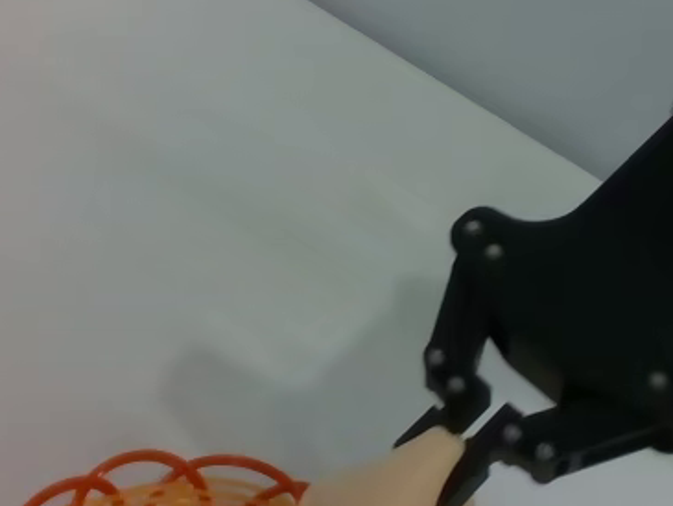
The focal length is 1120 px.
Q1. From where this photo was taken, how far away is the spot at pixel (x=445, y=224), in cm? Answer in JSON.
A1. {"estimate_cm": 69}

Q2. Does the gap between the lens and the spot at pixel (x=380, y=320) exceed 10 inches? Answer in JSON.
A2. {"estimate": true}

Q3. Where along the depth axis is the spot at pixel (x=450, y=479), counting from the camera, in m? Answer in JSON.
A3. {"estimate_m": 0.30}

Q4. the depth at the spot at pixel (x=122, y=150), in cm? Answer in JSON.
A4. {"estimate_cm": 59}

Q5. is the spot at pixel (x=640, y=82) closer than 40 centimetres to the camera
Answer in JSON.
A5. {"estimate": false}

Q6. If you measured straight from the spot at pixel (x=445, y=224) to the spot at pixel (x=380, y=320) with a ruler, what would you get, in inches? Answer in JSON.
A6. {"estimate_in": 6}

